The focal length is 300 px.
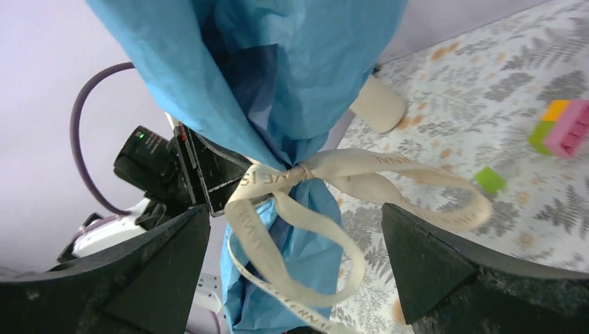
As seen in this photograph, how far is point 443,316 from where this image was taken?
0.279ft

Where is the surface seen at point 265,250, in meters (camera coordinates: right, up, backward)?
(-0.020, -0.051, -0.193)

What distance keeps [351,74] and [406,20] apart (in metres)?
0.717

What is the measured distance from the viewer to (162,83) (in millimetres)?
149

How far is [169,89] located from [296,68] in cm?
6.7

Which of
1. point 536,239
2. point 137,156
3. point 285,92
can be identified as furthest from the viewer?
point 536,239

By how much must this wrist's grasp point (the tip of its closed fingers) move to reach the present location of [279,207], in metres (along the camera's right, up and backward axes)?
(-0.011, -0.006, -0.048)

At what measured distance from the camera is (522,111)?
0.451 m

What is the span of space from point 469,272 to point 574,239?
0.361m

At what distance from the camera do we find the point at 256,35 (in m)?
0.160

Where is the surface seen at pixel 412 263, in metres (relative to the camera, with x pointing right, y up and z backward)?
(0.041, -0.034, -0.108)

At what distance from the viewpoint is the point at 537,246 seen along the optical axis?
1.129ft

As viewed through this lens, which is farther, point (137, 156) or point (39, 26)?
point (39, 26)

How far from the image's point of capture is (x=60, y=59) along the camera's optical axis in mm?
623

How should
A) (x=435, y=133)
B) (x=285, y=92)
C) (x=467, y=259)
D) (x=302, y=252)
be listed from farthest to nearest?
(x=435, y=133) → (x=302, y=252) → (x=285, y=92) → (x=467, y=259)

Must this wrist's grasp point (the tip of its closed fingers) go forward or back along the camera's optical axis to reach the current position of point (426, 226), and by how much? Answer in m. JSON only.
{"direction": "back", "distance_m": 0.045}

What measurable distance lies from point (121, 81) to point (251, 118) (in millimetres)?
726

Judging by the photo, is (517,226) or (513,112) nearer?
(517,226)

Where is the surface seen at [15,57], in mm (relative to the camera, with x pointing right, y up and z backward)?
(-554, 222, -586)

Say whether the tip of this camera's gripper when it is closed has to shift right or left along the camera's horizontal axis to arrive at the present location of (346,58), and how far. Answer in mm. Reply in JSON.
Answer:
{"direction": "right", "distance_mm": 28}

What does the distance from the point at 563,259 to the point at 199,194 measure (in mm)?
386

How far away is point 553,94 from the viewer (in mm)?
424

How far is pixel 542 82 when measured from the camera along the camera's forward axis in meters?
0.448

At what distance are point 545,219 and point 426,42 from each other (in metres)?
0.584

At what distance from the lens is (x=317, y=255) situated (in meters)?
0.250

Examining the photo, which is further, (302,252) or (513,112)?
(513,112)

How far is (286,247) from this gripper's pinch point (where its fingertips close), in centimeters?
9.3
